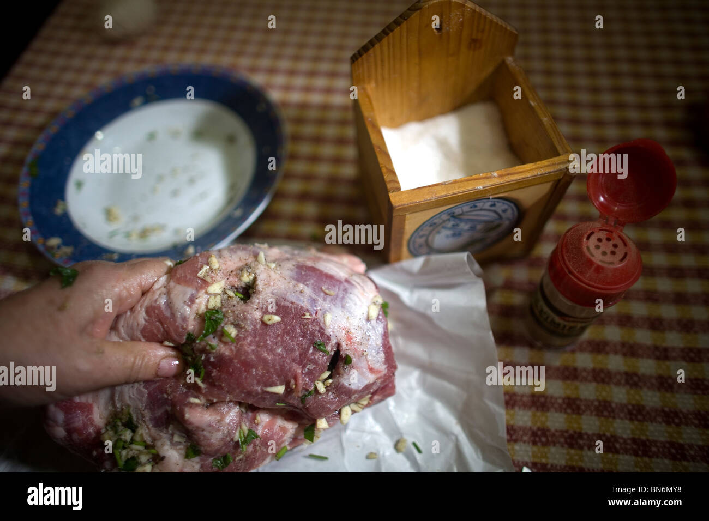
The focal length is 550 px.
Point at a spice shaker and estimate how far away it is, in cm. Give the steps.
Position in the image: (600, 245)
Edges: (543, 346), (656, 143)
Span in pixels = √((656 − 543)² + (346 − 143)²) = 232 px
True span ≈ 13.7 cm
Depth = focal length × true span / span in pixels = 550 × 13.7 / 232 = 32.5 cm
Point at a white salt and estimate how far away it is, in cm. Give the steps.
Position in the image: (449, 145)
Edges: (391, 157), (506, 135)
Span in pixels = √((506 − 391)² + (157 − 135)²) = 117 px
True span ≈ 8.6 cm
Depth = focal length × true span / span in pixels = 550 × 8.6 / 117 = 40.4 cm
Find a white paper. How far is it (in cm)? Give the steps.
Position in the image: (425, 381)
Edges: (391, 470), (472, 257)
Span in pixels = √((472 − 391)² + (470 − 257)²) = 228 px
True span ≈ 15.3 cm
Depth = focal length × true span / span in pixels = 550 × 15.3 / 228 = 36.9 cm
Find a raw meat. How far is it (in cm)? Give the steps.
Position in the image: (238, 372)
Edges: (62, 443), (380, 298)
Span in pixels = √((380 − 62)² + (443 − 298)²) = 349 px
True span ≈ 20.5 cm
Depth = focal length × true span / span in pixels = 550 × 20.5 / 349 = 32.3 cm
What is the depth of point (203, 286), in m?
0.32
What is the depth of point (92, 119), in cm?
48.7
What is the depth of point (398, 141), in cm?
40.5
